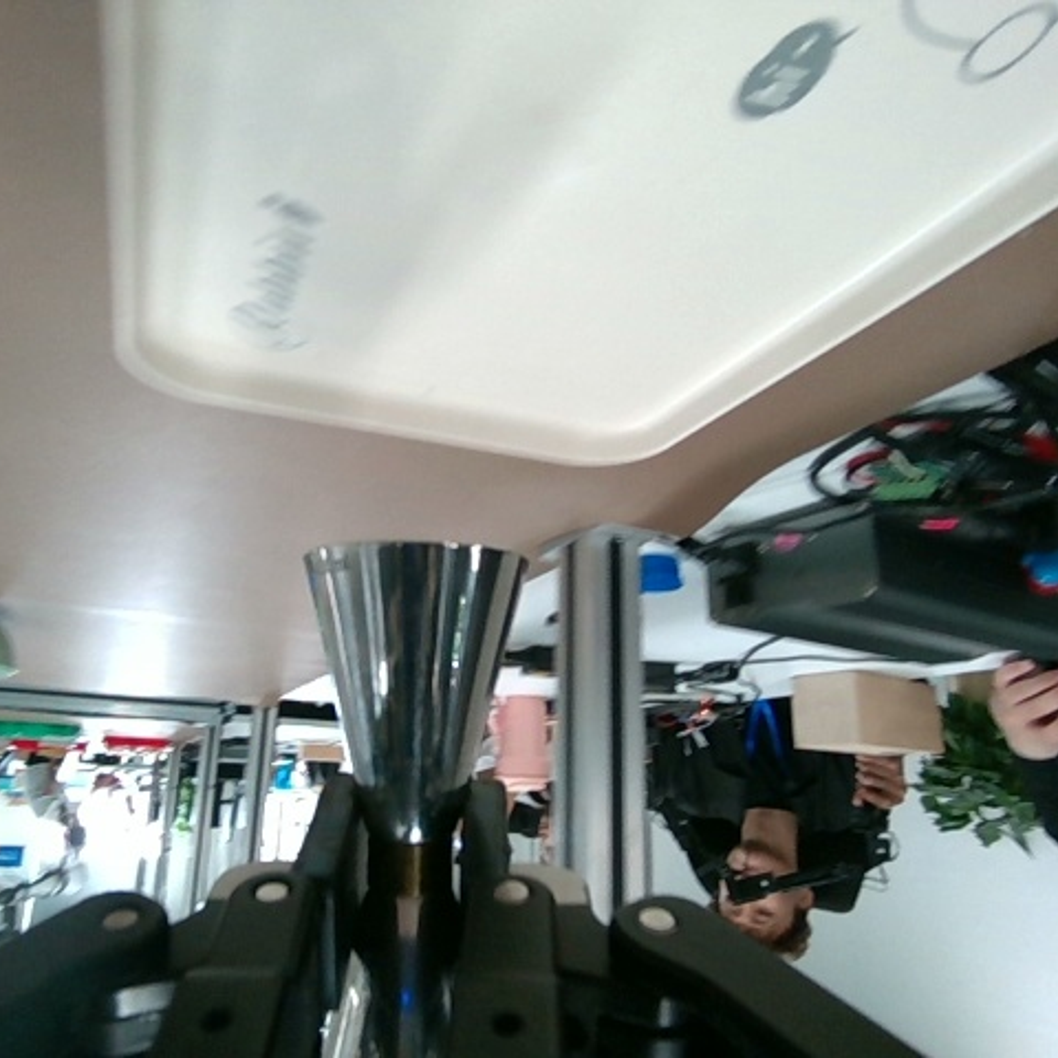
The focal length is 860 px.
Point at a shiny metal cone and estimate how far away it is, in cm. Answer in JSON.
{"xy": [417, 616], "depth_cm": 14.1}
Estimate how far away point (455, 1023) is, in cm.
8.6
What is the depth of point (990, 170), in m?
0.216
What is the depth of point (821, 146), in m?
0.211
